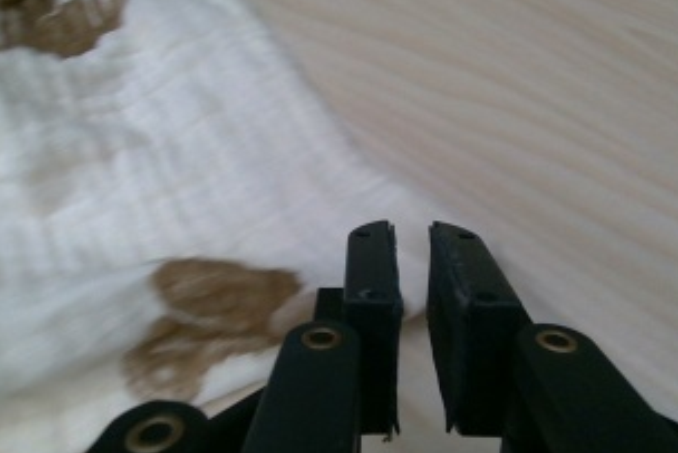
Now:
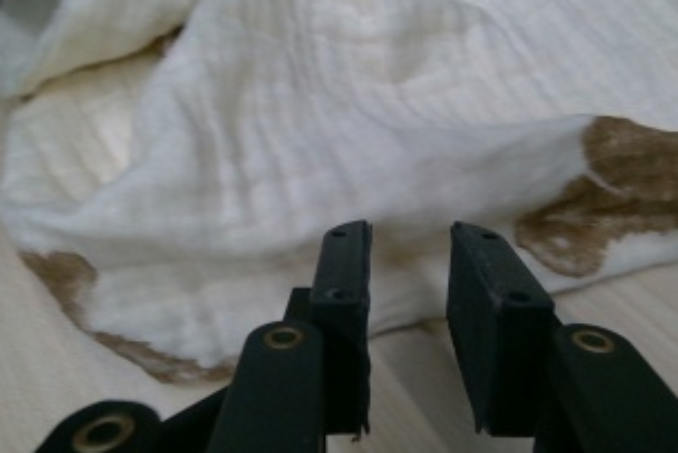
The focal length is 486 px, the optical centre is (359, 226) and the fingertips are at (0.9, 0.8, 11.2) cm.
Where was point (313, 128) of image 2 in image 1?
out of view
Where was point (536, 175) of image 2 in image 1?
[109, 325]
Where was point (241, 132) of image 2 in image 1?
out of view
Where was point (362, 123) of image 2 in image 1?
out of view
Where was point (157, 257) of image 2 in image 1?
out of view
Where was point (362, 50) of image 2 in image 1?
out of view
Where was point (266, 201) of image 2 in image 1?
out of view
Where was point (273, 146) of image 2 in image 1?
out of view
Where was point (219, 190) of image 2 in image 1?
out of view
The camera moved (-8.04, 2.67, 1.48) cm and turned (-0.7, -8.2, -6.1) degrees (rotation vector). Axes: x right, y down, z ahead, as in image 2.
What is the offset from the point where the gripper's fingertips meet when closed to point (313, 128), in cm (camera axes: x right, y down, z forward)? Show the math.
Match in image 1: out of view, so can't triangulate
Depth by eye: about 11.8 cm
Right of the camera = (x - centre x) * depth / focal length = (313 - 359) * 11.8 / 486 = -1.1 cm
Down from the camera = (y - centre y) * depth / focal length = (128 - 226) * 11.8 / 486 = -2.4 cm
Offset = (right, down, depth) - fingertips = (-1.1, -2.4, 11.8) - (0.9, 0.8, 11.2) = (-2.0, -3.2, 0.6) cm
Would closing now pinch that exact spot? no
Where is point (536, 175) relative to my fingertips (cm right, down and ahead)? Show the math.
Match in image 1: (109, 325)
Lens distortion: small
Without the rotation = (109, 325) rotated by (0.7, 8.2, 6.1) degrees = (184, 291)
Parallax in x = 184 - 536 = -352 px
Pixels from centre = 184 - 359 = -175 px
Depth = (focal length * move right - pixels from centre * move ahead) / parallax = (486 * (-8.04) - (-175) * 1.48) / (-352) = (-3907.44 - (-259)) / (-352) = -3648.44 / (-352) = 10.4 cm
Right of the camera = (x - centre x) * depth / focal length = (536 - 359) * 10.4 / 486 = 3.8 cm
Down from the camera = (y - centre y) * depth / focal length = (175 - 226) * 10.4 / 486 = -1.1 cm
Offset = (right, down, depth) - fingertips = (3.8, -1.1, 10.4) - (0.9, 0.8, 11.2) = (2.9, -1.9, -0.8) cm
Would closing now pinch that exact spot? no
